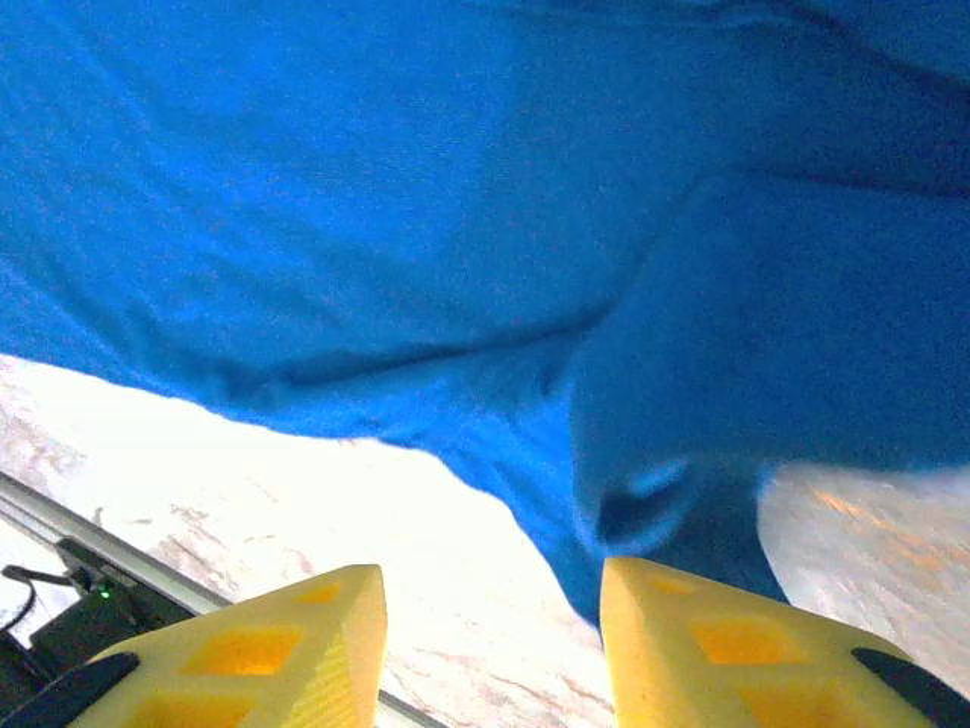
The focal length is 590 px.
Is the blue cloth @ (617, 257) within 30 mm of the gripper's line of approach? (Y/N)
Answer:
N
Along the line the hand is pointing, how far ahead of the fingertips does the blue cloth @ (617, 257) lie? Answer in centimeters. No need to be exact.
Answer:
6 cm
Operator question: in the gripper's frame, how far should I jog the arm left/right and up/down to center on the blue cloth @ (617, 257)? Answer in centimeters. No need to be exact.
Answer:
3 cm right, 4 cm up
